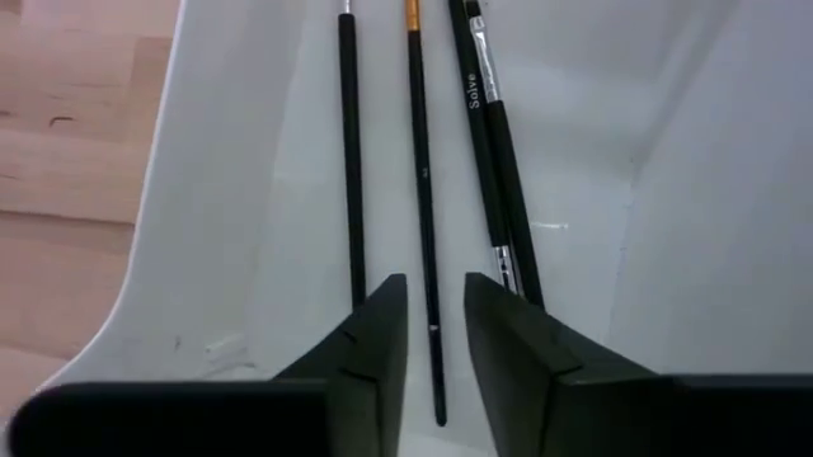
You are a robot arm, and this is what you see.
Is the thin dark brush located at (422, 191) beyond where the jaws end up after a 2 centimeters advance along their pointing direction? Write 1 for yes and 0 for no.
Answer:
1
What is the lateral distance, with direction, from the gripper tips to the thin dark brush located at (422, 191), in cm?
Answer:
0.5 centimeters left
